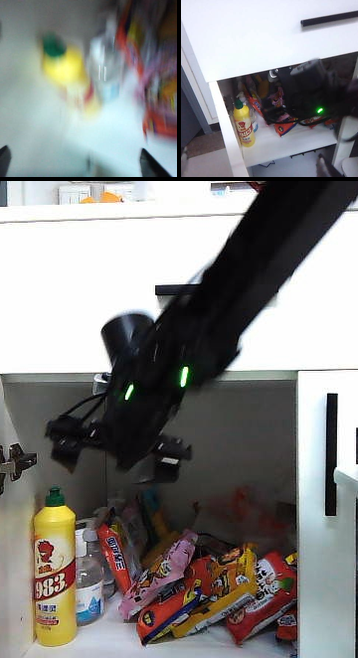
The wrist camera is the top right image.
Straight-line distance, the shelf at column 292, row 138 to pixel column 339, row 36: 466 millimetres.
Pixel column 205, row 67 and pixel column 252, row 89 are 439 millimetres apart.
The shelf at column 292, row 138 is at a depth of 710 millimetres.
